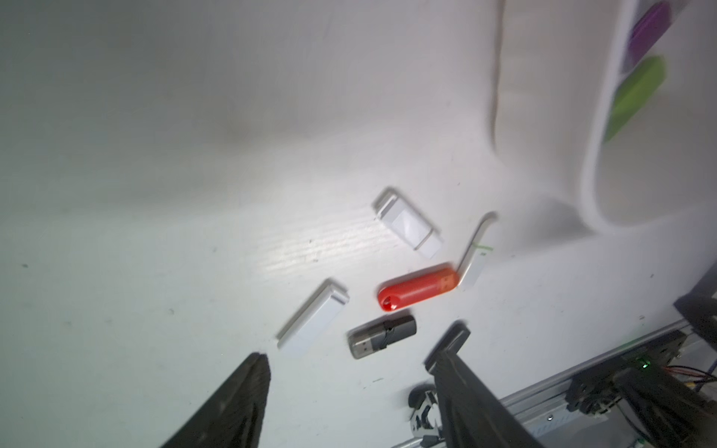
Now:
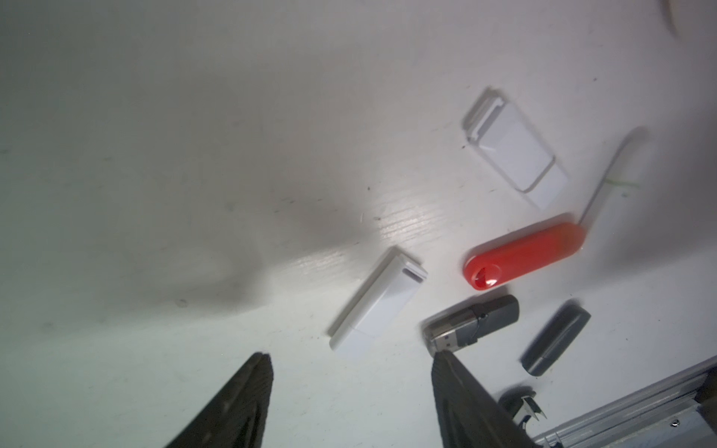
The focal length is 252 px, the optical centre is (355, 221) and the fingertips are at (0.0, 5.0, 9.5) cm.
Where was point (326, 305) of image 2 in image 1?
[276, 317]
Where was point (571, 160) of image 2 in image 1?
[445, 231]
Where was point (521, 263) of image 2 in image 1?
[416, 294]
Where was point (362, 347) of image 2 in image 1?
[302, 348]
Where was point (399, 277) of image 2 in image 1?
[328, 301]
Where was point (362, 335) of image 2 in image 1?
[302, 340]
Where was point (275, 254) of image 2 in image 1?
[241, 281]
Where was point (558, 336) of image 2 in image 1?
[448, 346]
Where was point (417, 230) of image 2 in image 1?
[344, 268]
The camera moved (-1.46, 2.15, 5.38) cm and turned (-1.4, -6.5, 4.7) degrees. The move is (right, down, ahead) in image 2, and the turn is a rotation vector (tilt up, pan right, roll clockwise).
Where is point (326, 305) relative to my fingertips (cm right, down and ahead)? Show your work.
Match in image 1: (276, 317)
Lens distortion: small, but non-square pixels can throw off triangulation
Depth ≈ 12.1 cm
Right of the camera ≈ -1.4 cm
Down from the camera ≈ 3.8 cm
From the fingertips = (right, down, depth) - fingertips = (-1.4, 3.8, 12.1) - (0.0, 5.0, 9.5) = (-1.4, -1.2, 2.6) cm
Would the fingertips close on that exact spot? no
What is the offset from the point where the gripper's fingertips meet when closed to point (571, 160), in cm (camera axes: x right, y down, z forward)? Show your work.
Match in image 1: (445, 231)
Lens distortion: small
With the camera's turn undone = (445, 231) rotated by (1.4, 6.5, -4.7) degrees = (479, 216)
Shift in x = 479 - 571 = -92 px
Pixels from centre = 479 - 355 = 124 px
Depth = (focal length · move right - pixels from centre · move ahead) / shift = (252 · (-1.46) - 124 · 5.38) / (-92) = (-367.92 - 667.12) / (-92) = -1035.04 / (-92) = 11.3 cm
Right of the camera = (x - centre x) · depth / focal length = (571 - 355) · 11.3 / 252 = 9.7 cm
Down from the camera = (y - centre y) · depth / focal length = (160 - 221) · 11.3 / 252 = -2.7 cm
From the fingertips = (right, down, depth) - fingertips = (9.7, -2.7, 11.3) - (0.0, 5.0, 9.5) = (9.7, -7.7, 1.8) cm
Would the fingertips close on that exact spot? no
